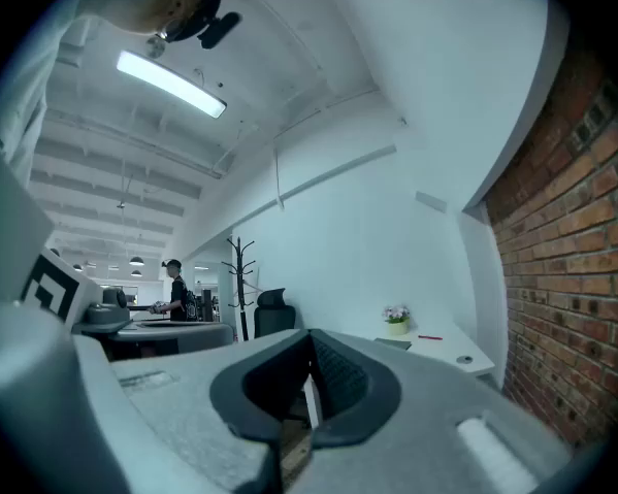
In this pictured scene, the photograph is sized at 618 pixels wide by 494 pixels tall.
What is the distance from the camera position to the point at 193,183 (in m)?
3.280

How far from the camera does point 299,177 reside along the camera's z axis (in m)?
1.674

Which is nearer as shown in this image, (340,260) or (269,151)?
(340,260)

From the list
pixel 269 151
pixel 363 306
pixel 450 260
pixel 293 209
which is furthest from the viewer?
pixel 269 151

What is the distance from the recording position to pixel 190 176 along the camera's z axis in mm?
3024

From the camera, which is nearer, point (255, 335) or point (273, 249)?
point (255, 335)

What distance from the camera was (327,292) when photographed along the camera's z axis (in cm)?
133.0

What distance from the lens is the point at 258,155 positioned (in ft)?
7.574

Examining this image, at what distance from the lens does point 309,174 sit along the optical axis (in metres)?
1.603

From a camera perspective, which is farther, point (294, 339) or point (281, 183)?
point (281, 183)

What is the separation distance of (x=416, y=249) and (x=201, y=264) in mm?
4295

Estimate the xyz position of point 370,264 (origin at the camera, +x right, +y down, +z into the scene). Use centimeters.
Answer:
(48.4, 13.6, 116.4)

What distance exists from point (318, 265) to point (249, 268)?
1.082 m

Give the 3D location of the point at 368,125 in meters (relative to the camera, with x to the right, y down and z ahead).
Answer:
(0.596, -1.227, 1.283)

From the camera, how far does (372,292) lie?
111.6cm

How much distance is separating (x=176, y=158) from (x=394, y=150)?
11.195ft

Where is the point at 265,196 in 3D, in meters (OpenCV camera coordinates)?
(-0.570, -0.667, 1.967)

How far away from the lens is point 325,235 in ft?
4.721

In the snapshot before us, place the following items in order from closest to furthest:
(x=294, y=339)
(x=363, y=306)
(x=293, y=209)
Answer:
(x=294, y=339) < (x=363, y=306) < (x=293, y=209)

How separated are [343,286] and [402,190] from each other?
93.0cm

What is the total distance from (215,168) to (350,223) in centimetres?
293.7

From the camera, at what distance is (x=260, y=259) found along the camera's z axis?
1.915 metres

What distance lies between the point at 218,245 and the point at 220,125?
2267 millimetres
